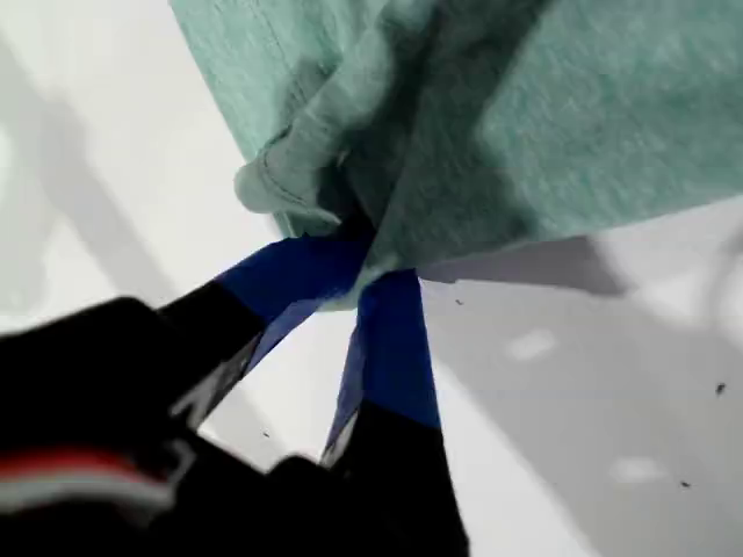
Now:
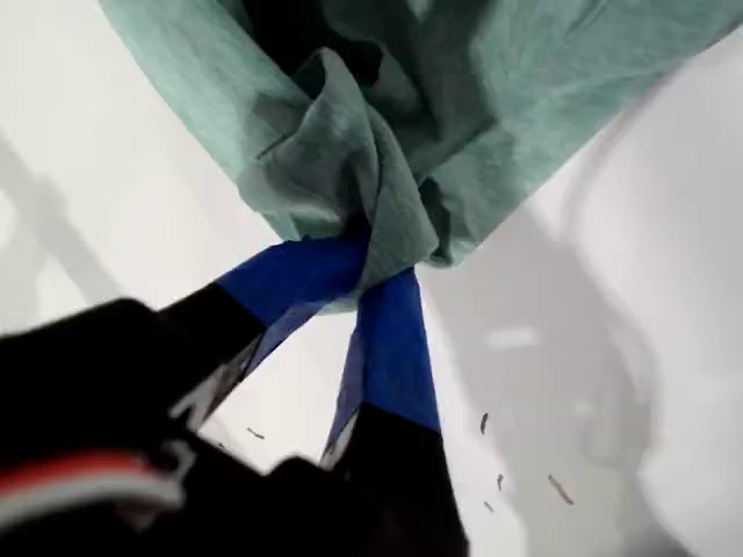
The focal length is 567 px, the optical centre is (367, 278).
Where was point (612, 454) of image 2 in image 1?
out of view
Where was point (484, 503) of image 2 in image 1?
out of view
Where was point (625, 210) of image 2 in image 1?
out of view
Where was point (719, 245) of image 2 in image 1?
out of view
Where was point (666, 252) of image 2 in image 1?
out of view
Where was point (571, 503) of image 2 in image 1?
out of view
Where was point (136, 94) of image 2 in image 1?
out of view
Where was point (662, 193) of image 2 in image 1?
out of view
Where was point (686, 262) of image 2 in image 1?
out of view
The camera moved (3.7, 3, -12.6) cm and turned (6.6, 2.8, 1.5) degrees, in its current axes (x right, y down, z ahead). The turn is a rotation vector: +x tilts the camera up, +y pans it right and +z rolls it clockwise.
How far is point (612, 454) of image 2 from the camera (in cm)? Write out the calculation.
In image 1: out of view, so can't triangulate
Estimated depth ≈ 21.7 cm
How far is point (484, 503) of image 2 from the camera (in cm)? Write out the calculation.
In image 1: out of view, so can't triangulate
Estimated depth ≈ 26.0 cm
